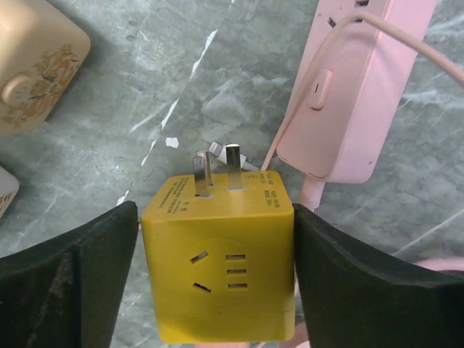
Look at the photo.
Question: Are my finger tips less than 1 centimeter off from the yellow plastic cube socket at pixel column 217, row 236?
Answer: nope

